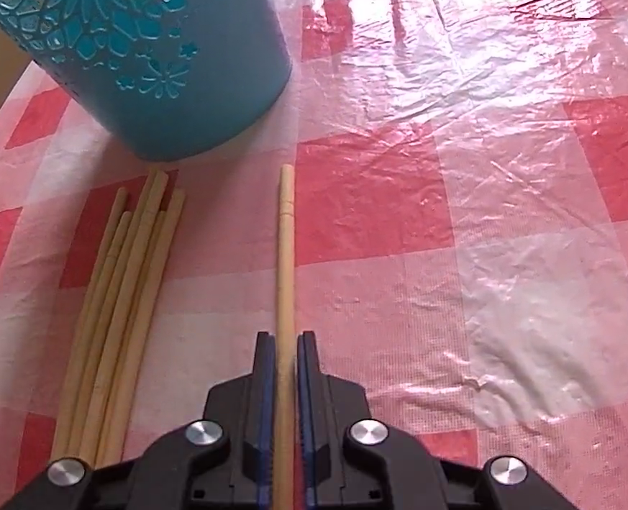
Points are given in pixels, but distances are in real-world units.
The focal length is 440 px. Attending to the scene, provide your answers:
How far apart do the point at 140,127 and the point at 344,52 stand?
0.102 meters

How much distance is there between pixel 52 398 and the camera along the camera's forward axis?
14.6 centimetres

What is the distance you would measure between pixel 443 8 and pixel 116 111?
0.547 ft

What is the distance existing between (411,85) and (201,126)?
9.1 centimetres

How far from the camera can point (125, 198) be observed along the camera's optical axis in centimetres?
18.8

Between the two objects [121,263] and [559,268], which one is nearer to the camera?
[559,268]

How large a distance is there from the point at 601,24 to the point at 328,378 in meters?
0.207

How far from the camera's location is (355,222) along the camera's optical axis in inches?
5.89

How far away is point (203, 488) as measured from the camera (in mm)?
70

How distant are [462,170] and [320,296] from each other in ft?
0.218

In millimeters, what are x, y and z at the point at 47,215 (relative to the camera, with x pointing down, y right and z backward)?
(-20, -140, -202)

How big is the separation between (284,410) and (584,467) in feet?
0.280

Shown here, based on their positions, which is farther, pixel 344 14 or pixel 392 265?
pixel 344 14

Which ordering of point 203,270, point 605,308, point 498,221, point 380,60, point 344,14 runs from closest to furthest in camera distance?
1. point 605,308
2. point 498,221
3. point 203,270
4. point 380,60
5. point 344,14

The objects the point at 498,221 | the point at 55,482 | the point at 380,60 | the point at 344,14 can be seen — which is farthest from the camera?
the point at 344,14

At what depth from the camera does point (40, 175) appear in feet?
0.729

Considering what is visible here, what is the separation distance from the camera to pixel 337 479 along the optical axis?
0.241ft

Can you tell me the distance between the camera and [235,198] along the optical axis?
171 mm

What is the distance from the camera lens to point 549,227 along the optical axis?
0.418 feet

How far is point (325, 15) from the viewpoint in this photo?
0.219 metres

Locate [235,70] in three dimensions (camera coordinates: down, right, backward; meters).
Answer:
(-0.074, -0.031, -0.166)

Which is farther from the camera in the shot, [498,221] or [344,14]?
[344,14]

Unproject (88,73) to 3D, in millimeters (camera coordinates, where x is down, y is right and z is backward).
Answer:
(-68, -85, -141)
